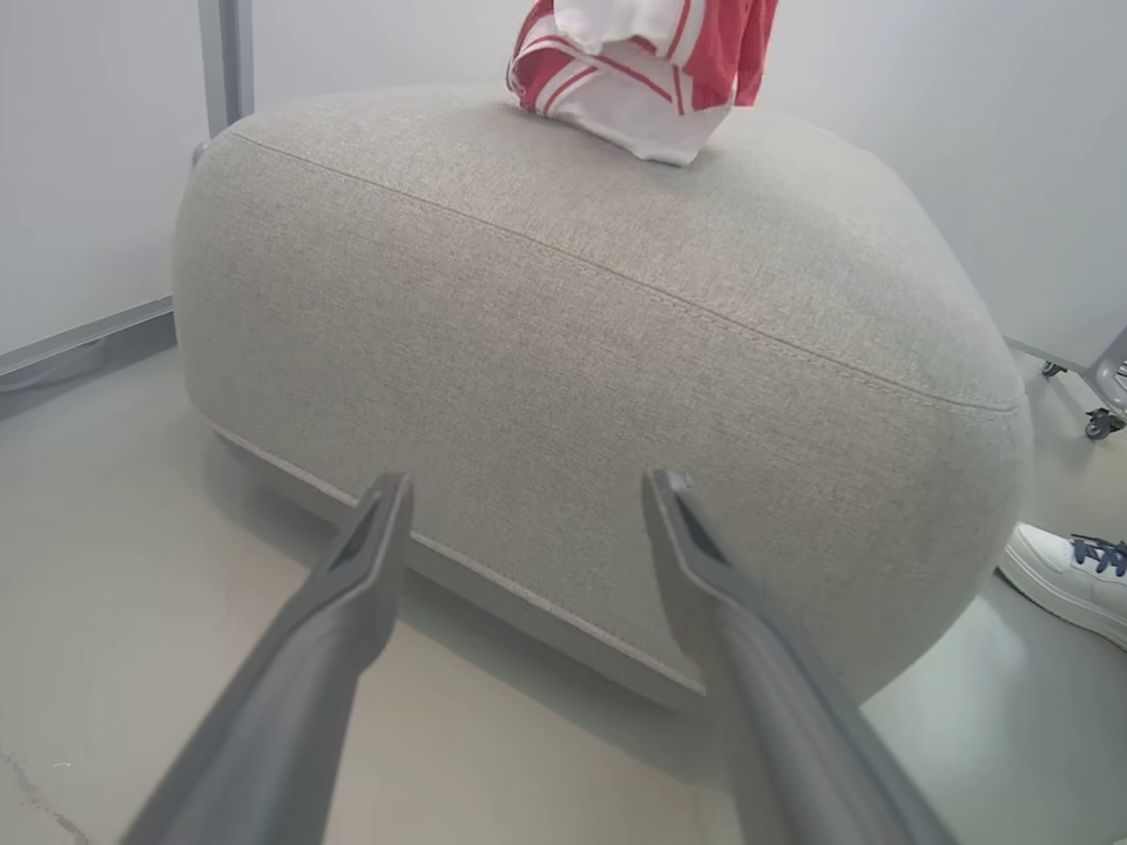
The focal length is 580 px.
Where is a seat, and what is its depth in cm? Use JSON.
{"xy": [608, 328], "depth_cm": 28.5}
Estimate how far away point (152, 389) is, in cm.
62.9
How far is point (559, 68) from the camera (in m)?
0.377
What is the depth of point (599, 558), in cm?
33.5
